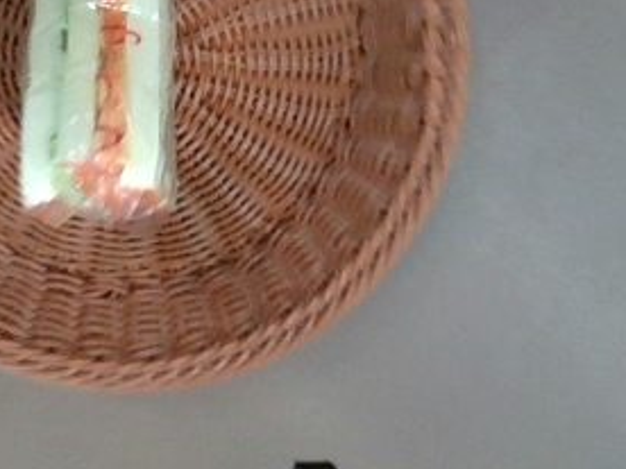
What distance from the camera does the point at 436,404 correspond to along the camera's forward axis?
1.586 feet

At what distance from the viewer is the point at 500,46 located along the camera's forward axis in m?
0.419

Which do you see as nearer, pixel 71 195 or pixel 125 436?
pixel 71 195

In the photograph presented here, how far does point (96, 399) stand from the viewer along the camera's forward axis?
0.468 m

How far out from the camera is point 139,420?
47.4 cm

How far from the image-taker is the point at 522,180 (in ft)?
1.453

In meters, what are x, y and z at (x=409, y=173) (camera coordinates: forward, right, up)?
(0.377, 0.039, 0.026)

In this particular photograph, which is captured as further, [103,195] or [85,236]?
[85,236]

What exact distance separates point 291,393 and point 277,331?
89 millimetres

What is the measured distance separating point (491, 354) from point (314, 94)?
6.64 inches

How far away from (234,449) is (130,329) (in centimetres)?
10.9

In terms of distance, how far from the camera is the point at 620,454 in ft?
1.646

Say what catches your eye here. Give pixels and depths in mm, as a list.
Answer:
- round reddish-brown wicker basket (341, 50): 401 mm
- sandwich (96, 50): 311 mm

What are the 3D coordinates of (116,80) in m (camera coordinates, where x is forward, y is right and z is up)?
(0.307, -0.070, 0.055)

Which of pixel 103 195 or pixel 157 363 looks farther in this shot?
pixel 157 363

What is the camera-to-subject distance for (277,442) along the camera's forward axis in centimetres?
48.5

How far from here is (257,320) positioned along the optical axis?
1.329ft

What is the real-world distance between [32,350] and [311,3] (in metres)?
0.202
